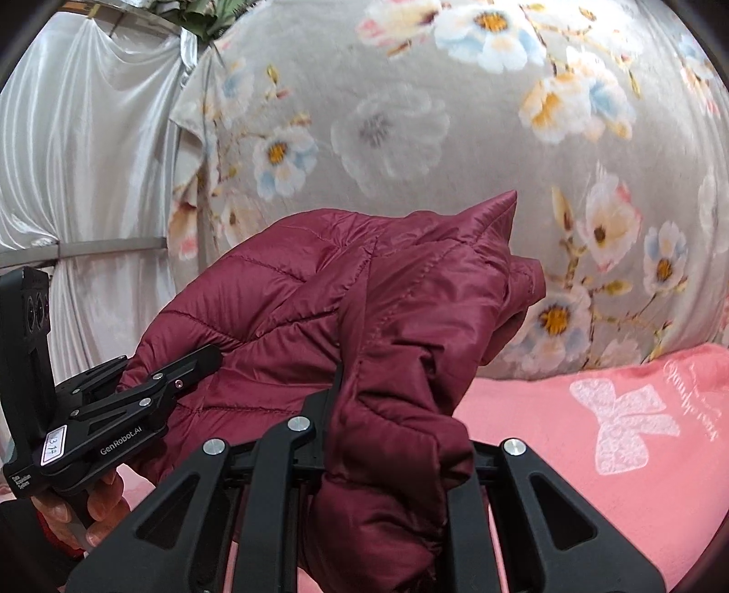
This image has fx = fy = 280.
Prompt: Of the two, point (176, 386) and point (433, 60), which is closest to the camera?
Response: point (176, 386)

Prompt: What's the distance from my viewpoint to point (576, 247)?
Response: about 15.4 inches

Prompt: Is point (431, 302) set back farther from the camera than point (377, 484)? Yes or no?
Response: yes

